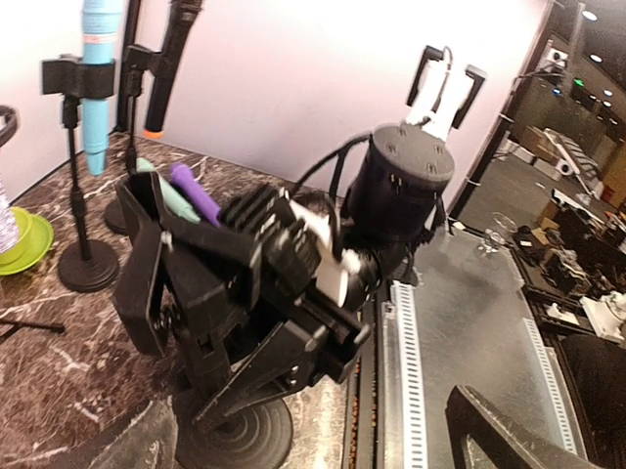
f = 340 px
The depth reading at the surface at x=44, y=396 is 292 mm.
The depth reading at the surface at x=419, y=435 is 402 mm.
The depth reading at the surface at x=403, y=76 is 729 mm.
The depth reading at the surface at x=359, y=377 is 467 mm.
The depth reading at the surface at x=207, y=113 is 854 mm.
